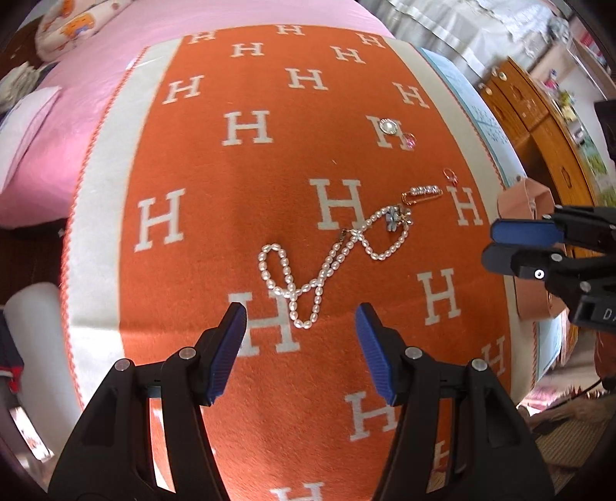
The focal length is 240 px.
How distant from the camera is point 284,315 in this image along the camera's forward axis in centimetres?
16.7

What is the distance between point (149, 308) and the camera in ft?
0.506

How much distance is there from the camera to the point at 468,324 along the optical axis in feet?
0.593

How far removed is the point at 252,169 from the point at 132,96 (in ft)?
0.773

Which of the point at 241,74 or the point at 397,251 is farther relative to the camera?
the point at 241,74

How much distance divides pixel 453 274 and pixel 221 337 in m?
0.207

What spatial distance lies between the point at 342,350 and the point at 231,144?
204 mm

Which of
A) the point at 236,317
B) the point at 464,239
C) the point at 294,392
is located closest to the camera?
the point at 236,317

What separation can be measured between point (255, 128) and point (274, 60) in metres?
0.144

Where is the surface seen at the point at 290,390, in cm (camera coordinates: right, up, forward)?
(-0.9, -10.9, 15.1)

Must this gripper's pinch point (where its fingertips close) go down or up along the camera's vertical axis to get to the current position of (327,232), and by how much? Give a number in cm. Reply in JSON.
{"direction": "up", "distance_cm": 4.3}

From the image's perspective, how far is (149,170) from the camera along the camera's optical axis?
7.36 inches

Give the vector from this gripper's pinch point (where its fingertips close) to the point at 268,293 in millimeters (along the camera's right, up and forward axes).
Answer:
(-25, -2, 40)

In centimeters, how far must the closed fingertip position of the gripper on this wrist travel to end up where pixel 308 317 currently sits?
4.4

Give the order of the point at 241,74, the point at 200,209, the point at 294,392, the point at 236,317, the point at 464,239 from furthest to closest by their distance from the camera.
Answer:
1. the point at 241,74
2. the point at 464,239
3. the point at 200,209
4. the point at 294,392
5. the point at 236,317

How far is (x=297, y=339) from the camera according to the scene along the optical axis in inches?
6.42

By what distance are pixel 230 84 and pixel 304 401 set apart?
1.093 ft

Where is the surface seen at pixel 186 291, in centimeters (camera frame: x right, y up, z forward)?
(-8.8, -3.7, 16.3)

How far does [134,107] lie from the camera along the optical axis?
0.685ft

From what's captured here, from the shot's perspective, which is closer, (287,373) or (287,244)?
(287,373)

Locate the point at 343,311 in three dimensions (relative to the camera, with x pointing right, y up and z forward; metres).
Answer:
(0.032, -0.052, 0.173)

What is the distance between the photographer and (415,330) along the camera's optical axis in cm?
17.4

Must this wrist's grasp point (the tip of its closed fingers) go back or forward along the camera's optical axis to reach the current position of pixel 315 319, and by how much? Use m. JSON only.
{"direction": "forward", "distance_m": 0.037}

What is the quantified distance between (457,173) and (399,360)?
252mm

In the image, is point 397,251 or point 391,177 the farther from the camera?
point 391,177

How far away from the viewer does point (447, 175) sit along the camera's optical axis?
22.8 cm

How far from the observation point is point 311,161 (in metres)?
0.207
